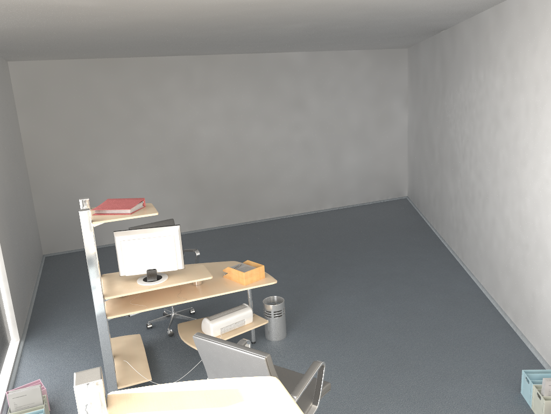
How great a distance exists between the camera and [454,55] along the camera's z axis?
6.14 m

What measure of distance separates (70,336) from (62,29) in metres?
3.02

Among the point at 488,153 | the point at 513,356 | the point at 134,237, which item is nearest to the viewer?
the point at 134,237

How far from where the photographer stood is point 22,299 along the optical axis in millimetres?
5262

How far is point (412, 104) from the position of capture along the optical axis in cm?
910

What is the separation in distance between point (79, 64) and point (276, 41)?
10.1ft

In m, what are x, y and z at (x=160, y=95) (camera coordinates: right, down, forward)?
(-1.89, -1.82, 7.82)

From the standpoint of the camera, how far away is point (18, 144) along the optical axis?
6769 millimetres

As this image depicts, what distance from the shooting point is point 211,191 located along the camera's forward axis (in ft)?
27.7

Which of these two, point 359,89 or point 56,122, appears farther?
point 359,89

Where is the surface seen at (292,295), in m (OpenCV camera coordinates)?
(0.20, 1.03, 5.55)

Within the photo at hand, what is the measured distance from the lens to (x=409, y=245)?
23.1 ft

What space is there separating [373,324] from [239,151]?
462 centimetres

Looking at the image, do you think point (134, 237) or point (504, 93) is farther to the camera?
point (504, 93)

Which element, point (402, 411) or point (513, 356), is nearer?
point (402, 411)

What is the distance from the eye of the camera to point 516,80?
14.0 feet

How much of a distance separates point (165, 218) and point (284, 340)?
14.2 ft

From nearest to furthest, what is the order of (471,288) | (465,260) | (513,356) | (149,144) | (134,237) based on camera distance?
(134,237)
(513,356)
(471,288)
(465,260)
(149,144)

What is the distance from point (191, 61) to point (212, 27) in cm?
314

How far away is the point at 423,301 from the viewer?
5.18 m

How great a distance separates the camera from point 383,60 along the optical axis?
9220 mm

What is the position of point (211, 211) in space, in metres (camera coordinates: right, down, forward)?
(-1.15, 0.07, 8.52)

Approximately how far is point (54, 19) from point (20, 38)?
1.19 m
